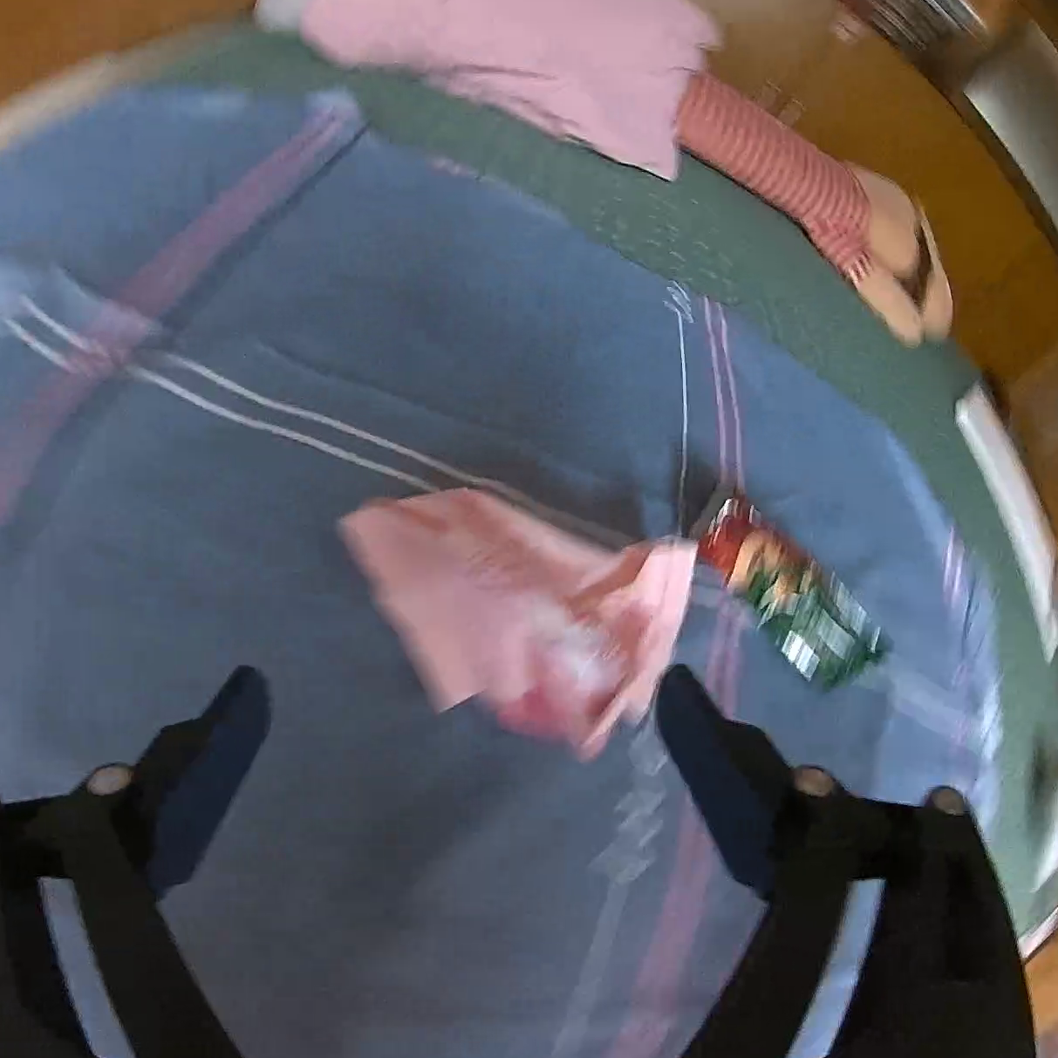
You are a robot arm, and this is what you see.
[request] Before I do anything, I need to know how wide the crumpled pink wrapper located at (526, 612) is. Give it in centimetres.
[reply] 6.8 cm
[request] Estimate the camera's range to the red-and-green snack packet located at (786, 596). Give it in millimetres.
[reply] 241 mm
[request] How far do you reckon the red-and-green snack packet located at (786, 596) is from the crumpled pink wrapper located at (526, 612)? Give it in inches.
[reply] 6.3 in
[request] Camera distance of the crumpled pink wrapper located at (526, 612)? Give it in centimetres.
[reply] 17.9 cm
